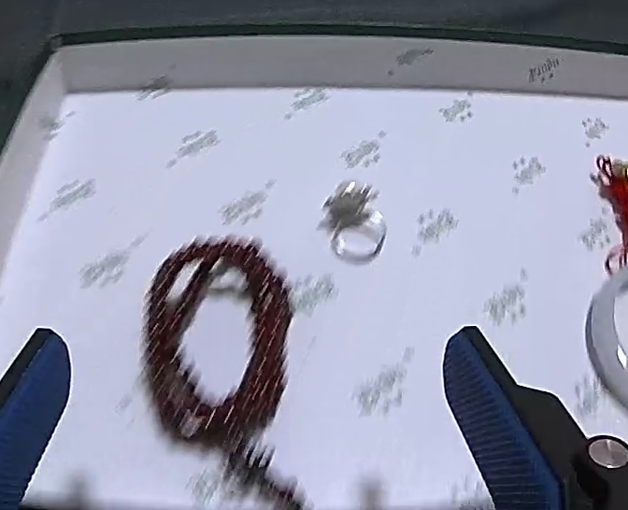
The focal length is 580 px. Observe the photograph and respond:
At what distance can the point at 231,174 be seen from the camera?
9.25 inches

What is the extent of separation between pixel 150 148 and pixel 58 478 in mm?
145

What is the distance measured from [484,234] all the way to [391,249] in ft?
0.13

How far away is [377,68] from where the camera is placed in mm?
266

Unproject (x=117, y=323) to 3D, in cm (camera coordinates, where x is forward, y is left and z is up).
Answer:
(19.1, 6.7, -2.5)

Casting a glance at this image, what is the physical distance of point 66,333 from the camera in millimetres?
187

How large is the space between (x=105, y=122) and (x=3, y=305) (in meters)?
0.10

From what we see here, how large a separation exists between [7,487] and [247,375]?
103 millimetres

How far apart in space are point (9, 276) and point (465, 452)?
0.17 m

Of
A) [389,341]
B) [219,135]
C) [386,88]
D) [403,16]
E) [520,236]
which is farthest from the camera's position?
[403,16]

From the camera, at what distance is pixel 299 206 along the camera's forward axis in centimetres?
22.7

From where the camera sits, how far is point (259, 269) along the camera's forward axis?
0.20 m

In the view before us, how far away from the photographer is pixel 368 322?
19.8 centimetres

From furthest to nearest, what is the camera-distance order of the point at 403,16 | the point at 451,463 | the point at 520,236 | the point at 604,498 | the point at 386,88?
the point at 403,16 → the point at 386,88 → the point at 520,236 → the point at 451,463 → the point at 604,498

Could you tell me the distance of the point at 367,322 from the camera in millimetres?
198

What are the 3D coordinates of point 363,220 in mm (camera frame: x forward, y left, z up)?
(225, -20, 13)

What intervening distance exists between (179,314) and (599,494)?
0.478 feet

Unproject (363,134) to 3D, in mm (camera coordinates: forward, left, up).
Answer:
(254, -23, 53)

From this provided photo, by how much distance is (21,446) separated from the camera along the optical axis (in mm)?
86

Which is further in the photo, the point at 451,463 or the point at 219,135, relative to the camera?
the point at 219,135

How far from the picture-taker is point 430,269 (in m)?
0.21

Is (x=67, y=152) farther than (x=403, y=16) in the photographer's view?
No

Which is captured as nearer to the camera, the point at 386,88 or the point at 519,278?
the point at 519,278
